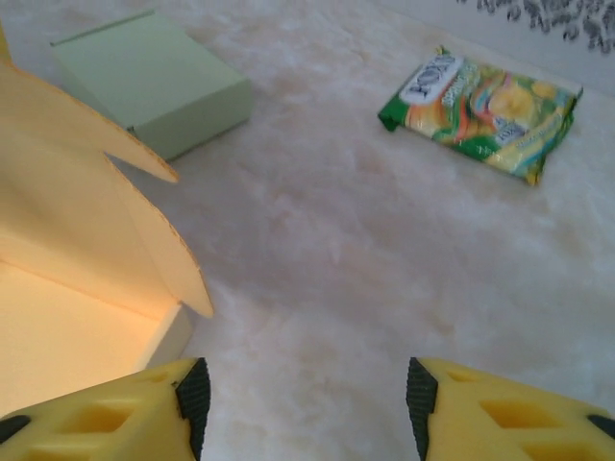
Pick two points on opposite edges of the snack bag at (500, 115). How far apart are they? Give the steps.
Physical size ≈ 13.9 cm
Edges: (409, 80), (561, 138)
Size in pixels = sqrt((561 - 409)^2 + (138 - 80)^2) = 163 px
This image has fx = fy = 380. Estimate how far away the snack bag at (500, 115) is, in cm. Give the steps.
Distance = focal length * physical size / size in pixels = 380 * 13.9 / 163 = 32.4 cm
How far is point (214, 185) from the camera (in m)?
0.295
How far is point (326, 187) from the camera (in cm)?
30.0
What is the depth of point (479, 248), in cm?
27.4
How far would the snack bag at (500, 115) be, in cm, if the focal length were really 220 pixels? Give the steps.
Distance = focal length * physical size / size in pixels = 220 * 13.9 / 163 = 18.8 cm
